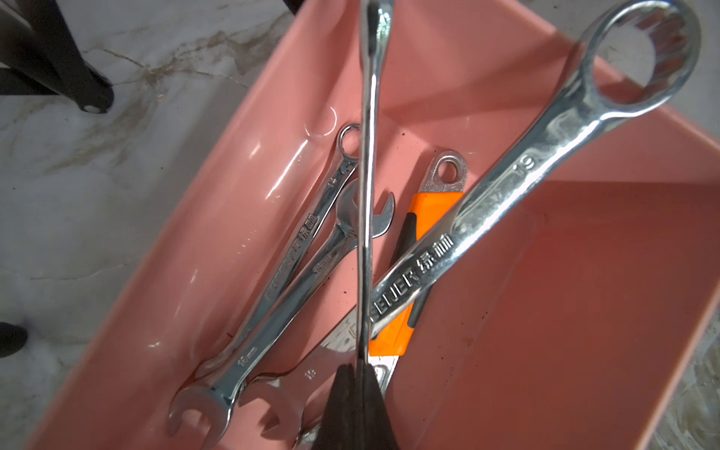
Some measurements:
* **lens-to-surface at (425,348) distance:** 15.2 cm
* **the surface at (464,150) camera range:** 14.0 cm
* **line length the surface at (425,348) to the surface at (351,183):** 10.1 cm
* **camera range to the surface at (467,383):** 14.6 cm
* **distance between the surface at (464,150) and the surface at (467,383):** 12.4 cm
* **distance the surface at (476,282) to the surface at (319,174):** 11.4 cm
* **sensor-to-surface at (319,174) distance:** 15.2 cm
